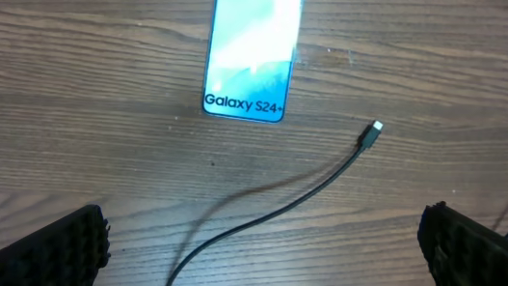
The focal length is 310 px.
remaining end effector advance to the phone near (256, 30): 21cm
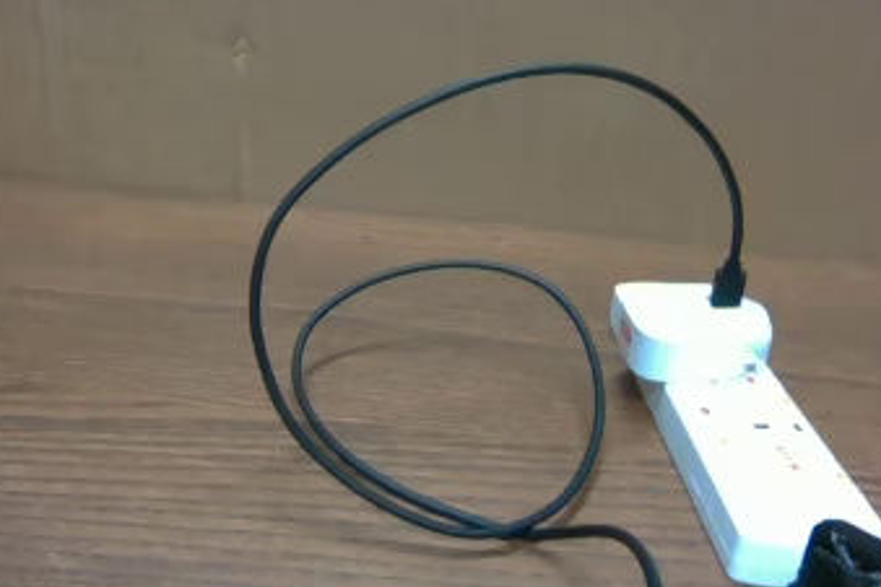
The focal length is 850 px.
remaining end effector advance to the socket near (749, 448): 23cm
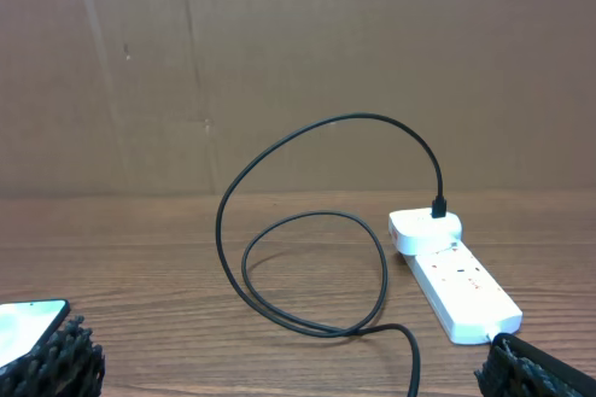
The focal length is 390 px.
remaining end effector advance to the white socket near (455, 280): 24cm
